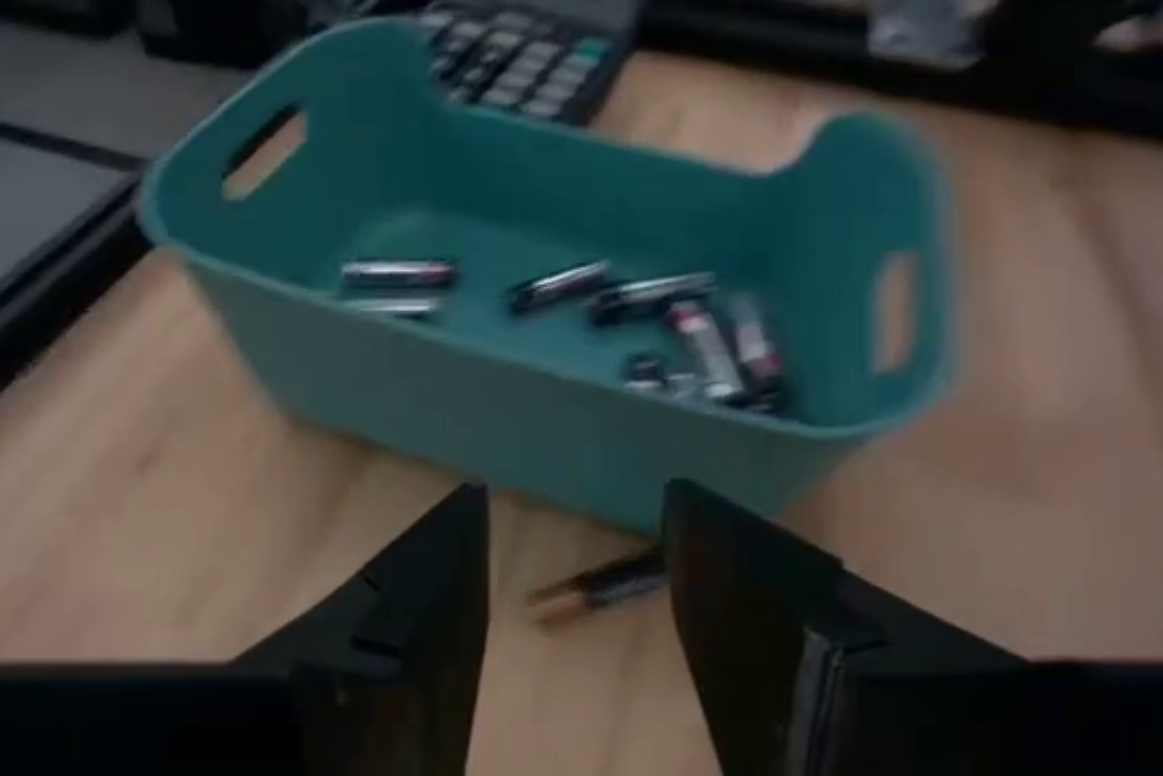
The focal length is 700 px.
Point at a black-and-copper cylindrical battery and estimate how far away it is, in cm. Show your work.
Position in the image: (576, 281)
Edge pixels: (509, 301), (606, 272)
Apparent size = √((606 − 509)² + (301 − 272)²) = 101 px
Real size ≈ 4.0 cm
Distance = focal length × real size / apparent size = 700 × 4.0 / 101 = 27.7 cm
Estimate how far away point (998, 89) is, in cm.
37.4
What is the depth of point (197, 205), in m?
0.200
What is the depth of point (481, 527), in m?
0.088
